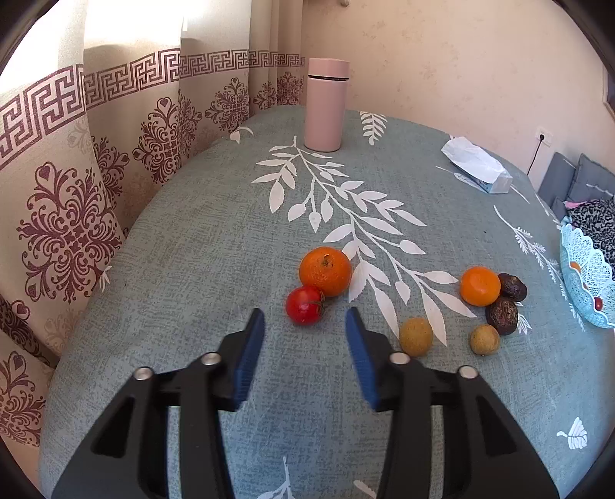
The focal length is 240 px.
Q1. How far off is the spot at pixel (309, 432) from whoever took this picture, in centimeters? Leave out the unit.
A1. 11.0

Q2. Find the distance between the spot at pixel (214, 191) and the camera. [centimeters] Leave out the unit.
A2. 24.4

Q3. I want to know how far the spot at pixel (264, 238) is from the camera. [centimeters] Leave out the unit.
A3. 21.5

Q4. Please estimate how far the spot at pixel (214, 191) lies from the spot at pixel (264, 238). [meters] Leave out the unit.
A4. 0.090

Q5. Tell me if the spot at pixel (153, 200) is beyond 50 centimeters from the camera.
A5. No

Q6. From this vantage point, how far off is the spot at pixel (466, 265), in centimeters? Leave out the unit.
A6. 21.4

